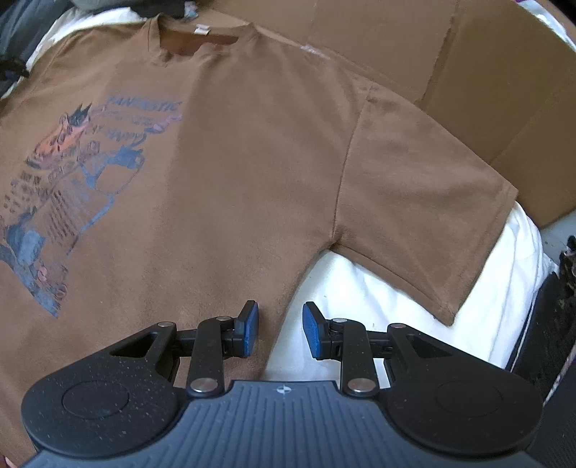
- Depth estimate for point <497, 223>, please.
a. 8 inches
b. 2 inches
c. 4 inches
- a
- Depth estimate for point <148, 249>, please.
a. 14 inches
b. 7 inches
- b
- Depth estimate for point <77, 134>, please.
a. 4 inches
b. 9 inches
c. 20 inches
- b
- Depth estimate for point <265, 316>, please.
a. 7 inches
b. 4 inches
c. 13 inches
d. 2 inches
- a
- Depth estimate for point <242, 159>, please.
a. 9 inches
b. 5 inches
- a
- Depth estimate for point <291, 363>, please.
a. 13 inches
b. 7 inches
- b
